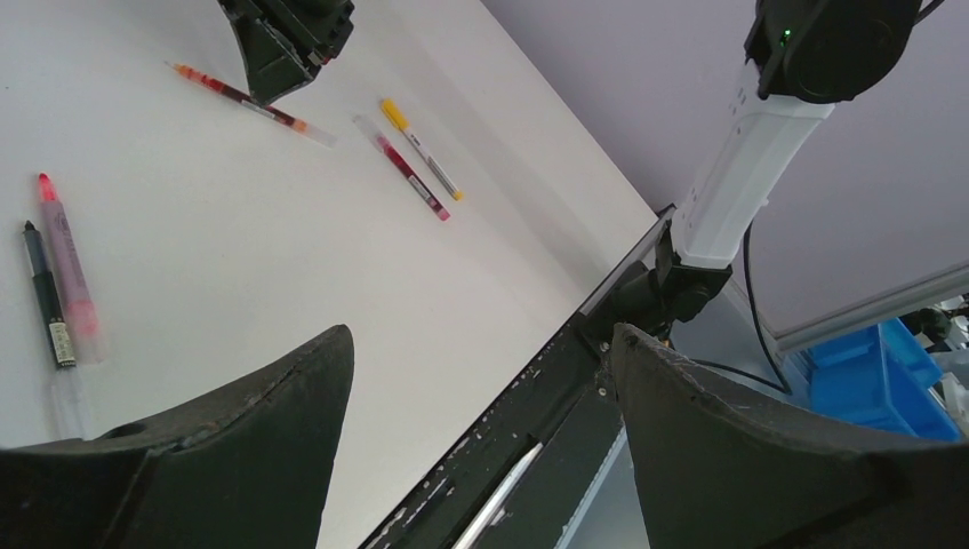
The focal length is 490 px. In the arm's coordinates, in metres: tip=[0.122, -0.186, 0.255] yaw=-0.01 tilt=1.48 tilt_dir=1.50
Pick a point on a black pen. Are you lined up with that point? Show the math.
Black pen: pixel (55, 328)
Spot straight below the gripper: (280, 477)
Offset right in the picture ≈ -0.149 m
Offset up in the picture ≈ 0.068 m
Picture right, in the arm's axes = (cos(yaw), sin(yaw)) = (cos(-0.01), sin(-0.01)) = (1.000, -0.010)
Picture up, in the arm's axes = (-sin(yaw), cos(yaw)) = (0.010, 1.000)
Move = offset right * picture right + offset up * picture up = -0.149 * (1.000, -0.010) + 0.068 * (0.010, 1.000) = (-0.148, 0.069) m
New position = tip + move = (0.122, -0.186) + (-0.148, 0.069) = (-0.026, -0.117) m
Length of the move = sqrt((-0.148)^2 + 0.069^2) = 0.163 m
Lined up (within 0.02 m)? 0.163 >= 0.02, so no
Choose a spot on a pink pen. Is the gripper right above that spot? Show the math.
Pink pen: pixel (79, 305)
Spot straight below the gripper: (280, 477)
Offset right in the picture ≈ -0.144 m
Offset up in the picture ≈ 0.086 m
Picture right, in the arm's axes = (cos(yaw), sin(yaw)) = (cos(-0.01), sin(-0.01)) = (1.000, -0.010)
Picture up, in the arm's axes = (-sin(yaw), cos(yaw)) = (0.010, 1.000)
Move = offset right * picture right + offset up * picture up = -0.144 * (1.000, -0.010) + 0.086 * (0.010, 1.000) = (-0.143, 0.087) m
New position = tip + move = (0.122, -0.186) + (-0.143, 0.087) = (-0.021, -0.099) m
Length of the move = sqrt((-0.143)^2 + 0.087^2) = 0.167 m
Lined up (within 0.02 m)? 0.167 >= 0.02, so no
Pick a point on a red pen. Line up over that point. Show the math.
Red pen: pixel (361, 120)
Spot straight below the gripper: (280, 477)
Offset right in the picture ≈ 0.004 m
Offset up in the picture ≈ 0.365 m
Picture right, in the arm's axes = (cos(yaw), sin(yaw)) = (cos(-0.01), sin(-0.01)) = (1.000, -0.010)
Picture up, in the arm's axes = (-sin(yaw), cos(yaw)) = (0.010, 1.000)
Move = offset right * picture right + offset up * picture up = 0.004 * (1.000, -0.010) + 0.365 * (0.010, 1.000) = (0.008, 0.365) m
New position = tip + move = (0.122, -0.186) + (0.008, 0.365) = (0.130, 0.179) m
Length of the move = sqrt(0.008^2 + 0.365^2) = 0.365 m
Already lined up (within 0.02 m)? 0.365 >= 0.02, so no
